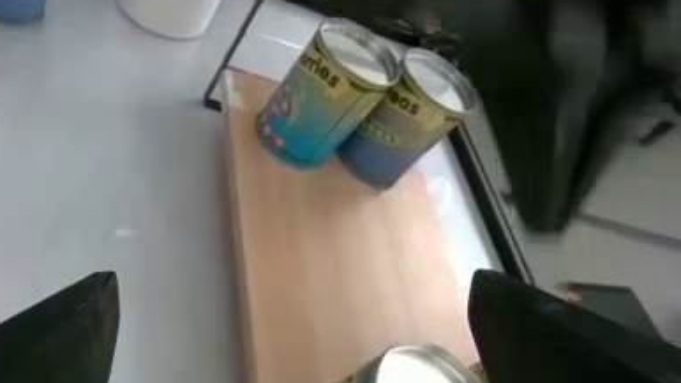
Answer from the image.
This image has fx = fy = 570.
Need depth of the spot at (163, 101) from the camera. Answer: approximately 48.4 centimetres
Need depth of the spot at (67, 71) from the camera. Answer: approximately 44.3 centimetres
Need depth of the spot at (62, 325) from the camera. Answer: approximately 7.6 centimetres
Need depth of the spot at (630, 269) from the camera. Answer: approximately 276.6 centimetres
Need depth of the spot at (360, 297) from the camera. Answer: approximately 41.0 centimetres
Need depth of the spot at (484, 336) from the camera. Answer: approximately 10.6 centimetres
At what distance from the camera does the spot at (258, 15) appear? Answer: approximately 65.4 centimetres
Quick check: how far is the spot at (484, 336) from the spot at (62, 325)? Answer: approximately 7.1 centimetres
